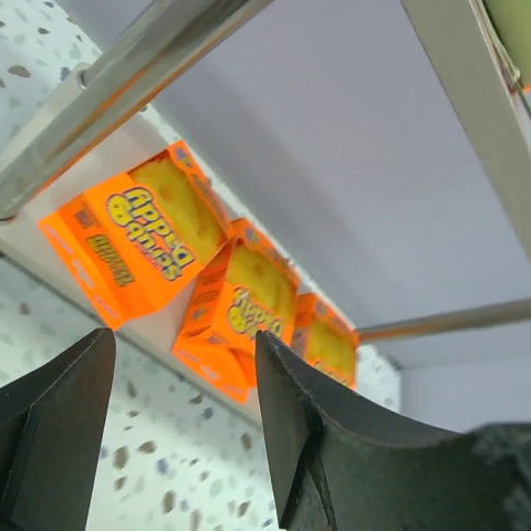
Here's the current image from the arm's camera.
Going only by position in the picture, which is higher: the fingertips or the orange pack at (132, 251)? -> the orange pack at (132, 251)
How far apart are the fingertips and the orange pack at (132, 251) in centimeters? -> 18.4
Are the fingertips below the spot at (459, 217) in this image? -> yes
